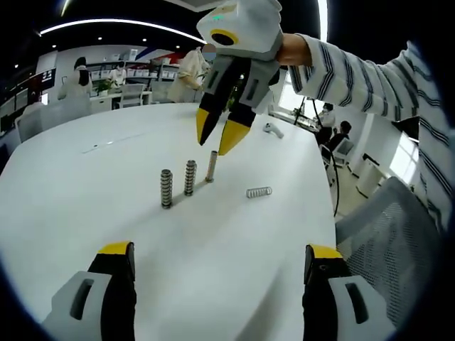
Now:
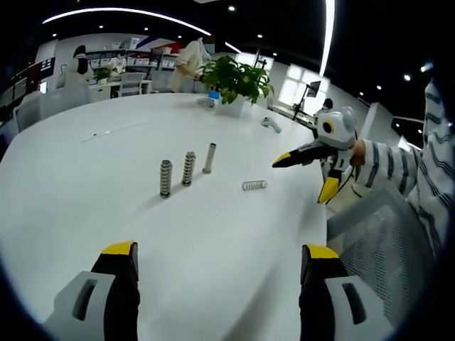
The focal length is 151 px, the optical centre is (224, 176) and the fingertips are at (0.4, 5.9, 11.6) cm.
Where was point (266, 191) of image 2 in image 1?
[271, 198]
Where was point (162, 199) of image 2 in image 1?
[163, 209]
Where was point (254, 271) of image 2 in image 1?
[261, 278]
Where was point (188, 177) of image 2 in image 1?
[189, 187]
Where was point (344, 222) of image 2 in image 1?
[352, 224]
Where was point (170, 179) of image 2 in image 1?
[171, 189]
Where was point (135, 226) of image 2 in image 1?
[134, 234]
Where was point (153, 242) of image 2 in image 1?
[153, 249]
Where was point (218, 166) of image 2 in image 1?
[220, 174]
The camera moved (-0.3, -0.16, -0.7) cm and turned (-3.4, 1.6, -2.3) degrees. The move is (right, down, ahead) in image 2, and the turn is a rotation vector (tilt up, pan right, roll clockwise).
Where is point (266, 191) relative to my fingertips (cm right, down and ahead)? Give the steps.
Same point in image 1: (271, 198)
Lens distortion: small
With the camera's turn undone = (271, 198) rotated by (3.4, -1.6, 2.3) degrees = (265, 191)
Shift in x = 265 − 266 = -1 px, too small to triangulate
Depth ≈ 28.8 cm
Right of the camera ≈ 8.5 cm
Down from the camera ≈ 2.9 cm
From the fingertips = (right, down, depth) − fingertips = (8.5, 2.9, 28.8) − (0.4, 5.9, 11.6) = (8.1, -3.0, 17.2) cm
Would the fingertips close on that exact spot? no
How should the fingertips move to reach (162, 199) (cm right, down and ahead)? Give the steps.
Same point in image 1: (163, 209)
Lens distortion: small
With the camera's turn undone = (163, 209) rotated by (3.4, -1.6, 2.3) degrees = (158, 198)
Shift in x = 158 − 162 = -4 px, too small to triangulate
Depth ≈ 20.5 cm
Right of the camera ≈ -9.0 cm
Down from the camera ≈ 3.3 cm
From the fingertips = (right, down, depth) − fingertips = (-9.0, 3.3, 20.5) − (0.4, 5.9, 11.6) = (-9.4, -2.6, 8.9) cm
Would the fingertips close on that exact spot? no
